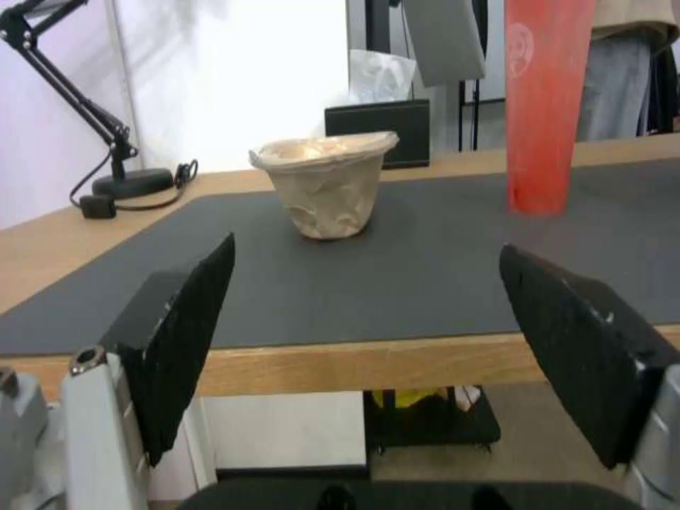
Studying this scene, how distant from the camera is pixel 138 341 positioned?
3.05 inches

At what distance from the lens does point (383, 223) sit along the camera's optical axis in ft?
1.255

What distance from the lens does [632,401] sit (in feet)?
0.239

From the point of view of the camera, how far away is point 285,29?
0.772 meters

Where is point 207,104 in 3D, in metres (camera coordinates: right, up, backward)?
(-0.315, 0.273, -0.821)

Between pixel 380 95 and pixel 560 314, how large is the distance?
631mm

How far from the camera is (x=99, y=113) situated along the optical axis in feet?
2.145

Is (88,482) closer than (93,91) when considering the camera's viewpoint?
Yes

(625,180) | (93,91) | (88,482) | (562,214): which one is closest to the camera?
(88,482)

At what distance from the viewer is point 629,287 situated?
0.735 feet

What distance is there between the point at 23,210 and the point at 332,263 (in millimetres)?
984

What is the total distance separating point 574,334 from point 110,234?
1.636ft

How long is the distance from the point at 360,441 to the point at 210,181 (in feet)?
2.436

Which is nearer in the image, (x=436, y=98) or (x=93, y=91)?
(x=93, y=91)

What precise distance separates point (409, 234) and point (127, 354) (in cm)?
29.6

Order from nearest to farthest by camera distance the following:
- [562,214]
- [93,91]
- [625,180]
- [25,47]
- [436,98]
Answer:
[562,214] → [625,180] → [25,47] → [93,91] → [436,98]

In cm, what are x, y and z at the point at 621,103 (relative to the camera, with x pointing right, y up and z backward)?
(87.3, 35.5, -104.7)

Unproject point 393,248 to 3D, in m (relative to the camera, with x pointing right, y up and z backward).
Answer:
(0.051, 0.006, -0.321)

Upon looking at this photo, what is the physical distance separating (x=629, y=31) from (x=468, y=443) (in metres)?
1.061

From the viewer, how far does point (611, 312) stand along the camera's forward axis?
0.270 ft

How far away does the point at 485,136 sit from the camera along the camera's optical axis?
8.977 ft

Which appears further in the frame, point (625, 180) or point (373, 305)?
point (625, 180)

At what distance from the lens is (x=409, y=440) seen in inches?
45.66
